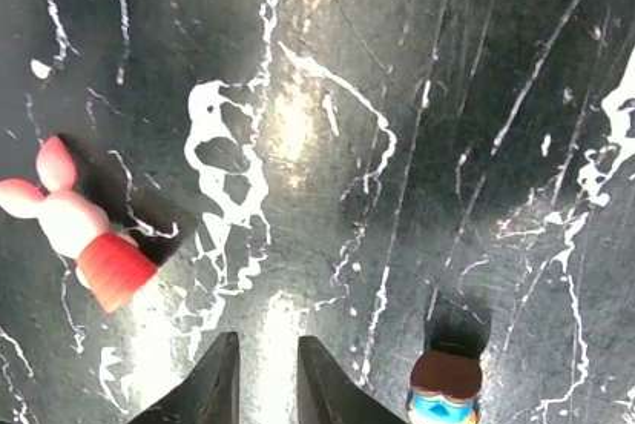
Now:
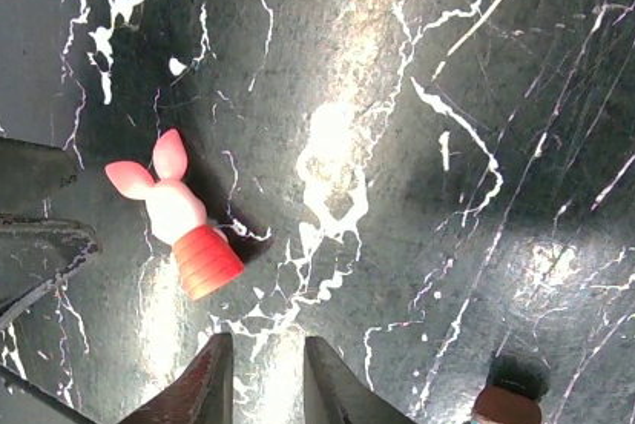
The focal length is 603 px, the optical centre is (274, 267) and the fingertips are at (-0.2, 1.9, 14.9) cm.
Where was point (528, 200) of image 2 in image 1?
[426, 155]
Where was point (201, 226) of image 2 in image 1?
[103, 234]
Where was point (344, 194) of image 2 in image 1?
[239, 177]
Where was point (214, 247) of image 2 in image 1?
[120, 254]
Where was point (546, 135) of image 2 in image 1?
[430, 83]
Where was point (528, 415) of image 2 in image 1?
[467, 376]
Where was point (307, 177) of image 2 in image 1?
[199, 165]
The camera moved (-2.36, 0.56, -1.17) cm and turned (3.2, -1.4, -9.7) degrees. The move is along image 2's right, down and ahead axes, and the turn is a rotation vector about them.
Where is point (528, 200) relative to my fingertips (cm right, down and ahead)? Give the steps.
Match in image 1: (426, 155)
Lens distortion: small
Corrected for the turn = (426, 155) rotated by (-3.2, 1.4, 9.7) degrees = (454, 217)
Parallax in x = 454 - 528 = -74 px
Pixels from centre = 454 - 274 = 180 px
Depth = (focal length * move right - pixels from centre * move ahead) / parallax = (603 * (-2.36) - 180 * (-1.17)) / (-74) = (-1423.08 - (-210.6)) / (-74) = -1212.48 / (-74) = 16.4 cm
Right of the camera = (x - centre x) * depth / focal length = (528 - 274) * 16.4 / 603 = 6.9 cm
Down from the camera = (y - centre y) * depth / focal length = (200 - 267) * 16.4 / 603 = -1.8 cm
Offset = (right, down, depth) - fingertips = (6.9, -1.8, 16.4) - (-0.2, 1.9, 14.9) = (7.1, -3.7, 1.5) cm
Would closing now pinch that exact spot? no
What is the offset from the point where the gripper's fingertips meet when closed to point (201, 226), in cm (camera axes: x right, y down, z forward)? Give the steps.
Match in image 1: (103, 234)
Lens distortion: small
Corrected for the turn = (103, 234) rotated by (-3.2, 1.4, 9.7) degrees = (124, 241)
Parallax in x = 124 - 201 = -77 px
Pixels from centre = 124 - 274 = -150 px
Depth = (focal length * move right - pixels from centre * move ahead) / parallax = (603 * (-2.36) - (-150) * (-1.17)) / (-77) = (-1423.08 - 175.5) / (-77) = -1598.58 / (-77) = 20.8 cm
Right of the camera = (x - centre x) * depth / focal length = (201 - 274) * 20.8 / 603 = -2.5 cm
Down from the camera = (y - centre y) * depth / focal length = (226 - 267) * 20.8 / 603 = -1.4 cm
Offset = (right, down, depth) - fingertips = (-2.5, -1.4, 20.8) - (-0.2, 1.9, 14.9) = (-2.3, -3.3, 5.9) cm
Would closing now pinch that exact spot? no
